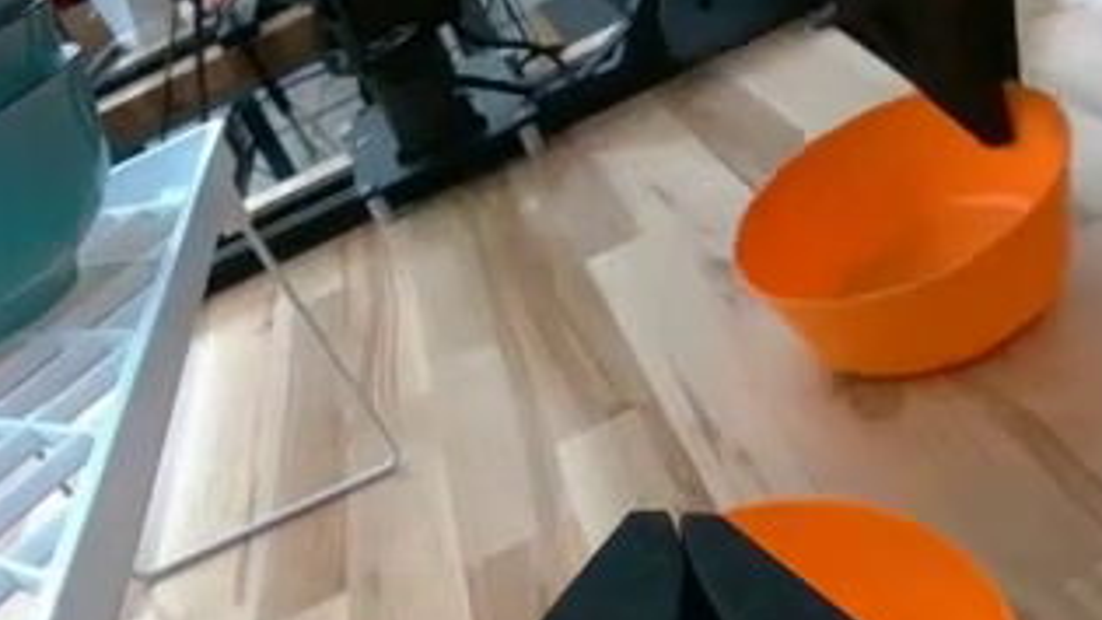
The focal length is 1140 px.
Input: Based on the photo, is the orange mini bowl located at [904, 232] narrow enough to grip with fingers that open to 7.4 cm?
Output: no
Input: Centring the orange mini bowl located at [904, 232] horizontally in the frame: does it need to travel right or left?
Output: left
